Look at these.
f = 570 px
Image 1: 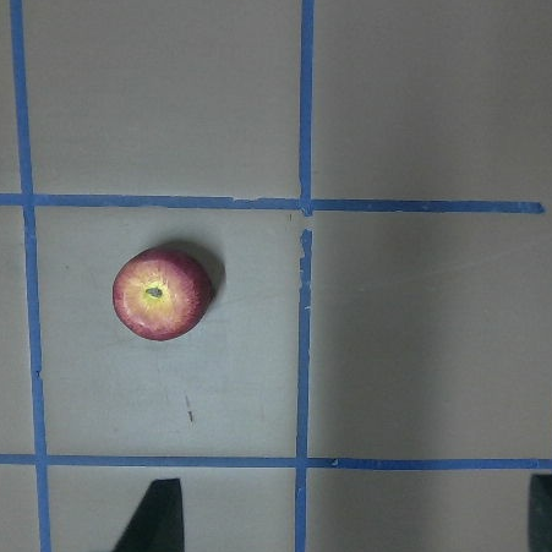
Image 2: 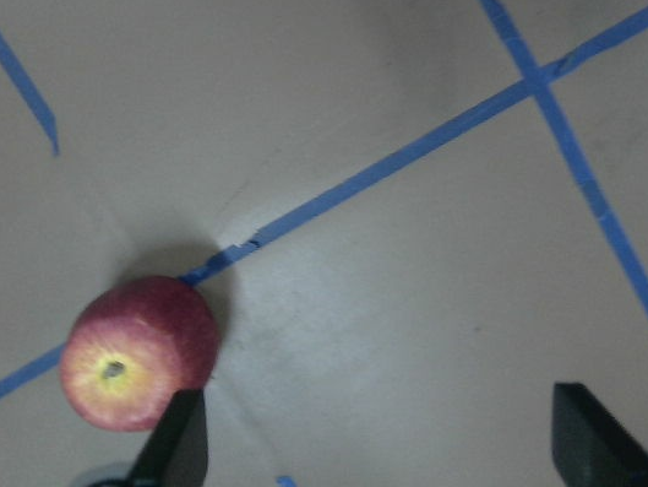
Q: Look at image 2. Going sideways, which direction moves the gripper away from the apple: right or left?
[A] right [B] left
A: A
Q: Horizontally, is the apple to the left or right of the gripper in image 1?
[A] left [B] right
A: A
